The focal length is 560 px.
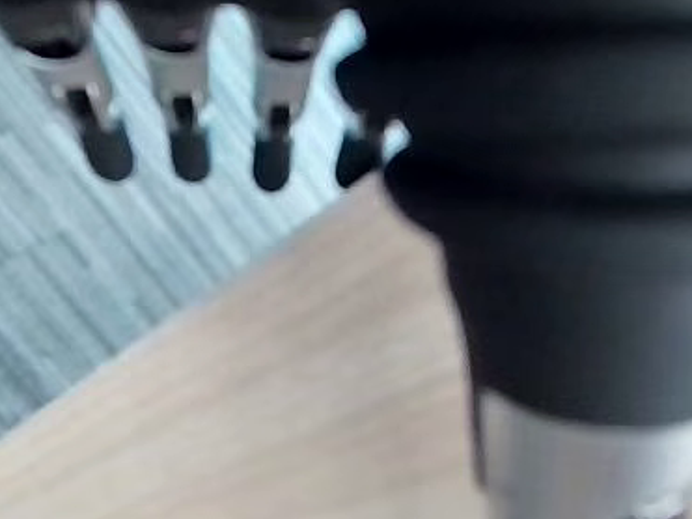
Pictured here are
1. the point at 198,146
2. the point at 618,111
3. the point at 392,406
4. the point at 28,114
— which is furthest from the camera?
the point at 28,114

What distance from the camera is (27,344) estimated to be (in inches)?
26.41

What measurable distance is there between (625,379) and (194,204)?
3.569ft

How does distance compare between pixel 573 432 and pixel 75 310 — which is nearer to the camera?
pixel 573 432

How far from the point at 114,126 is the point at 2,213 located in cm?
71.1

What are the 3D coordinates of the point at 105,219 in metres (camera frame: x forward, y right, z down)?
(0.875, -0.390, -0.067)

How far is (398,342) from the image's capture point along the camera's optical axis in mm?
111

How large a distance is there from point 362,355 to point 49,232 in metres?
0.79

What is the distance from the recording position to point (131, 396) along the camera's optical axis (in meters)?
0.15

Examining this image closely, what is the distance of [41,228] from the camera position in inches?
30.05

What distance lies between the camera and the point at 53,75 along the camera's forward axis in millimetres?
109

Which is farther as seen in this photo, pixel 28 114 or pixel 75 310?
pixel 28 114

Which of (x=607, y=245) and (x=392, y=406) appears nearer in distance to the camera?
(x=607, y=245)

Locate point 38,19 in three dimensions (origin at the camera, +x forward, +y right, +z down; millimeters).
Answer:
(89, -50, -39)

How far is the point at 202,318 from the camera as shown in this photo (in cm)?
13.5

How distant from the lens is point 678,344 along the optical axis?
0.05m

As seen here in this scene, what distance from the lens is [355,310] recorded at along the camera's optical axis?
0.12 meters

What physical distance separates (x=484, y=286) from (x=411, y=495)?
0.07 m

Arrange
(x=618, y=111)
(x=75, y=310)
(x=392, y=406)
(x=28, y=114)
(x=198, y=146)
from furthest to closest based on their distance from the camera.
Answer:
(x=28, y=114) → (x=75, y=310) → (x=198, y=146) → (x=392, y=406) → (x=618, y=111)

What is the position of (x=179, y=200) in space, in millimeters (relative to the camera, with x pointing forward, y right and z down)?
(1056, -319, -115)

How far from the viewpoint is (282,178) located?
0.608ft

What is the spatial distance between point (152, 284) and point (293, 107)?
0.83m

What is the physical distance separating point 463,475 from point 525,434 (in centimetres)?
5.6
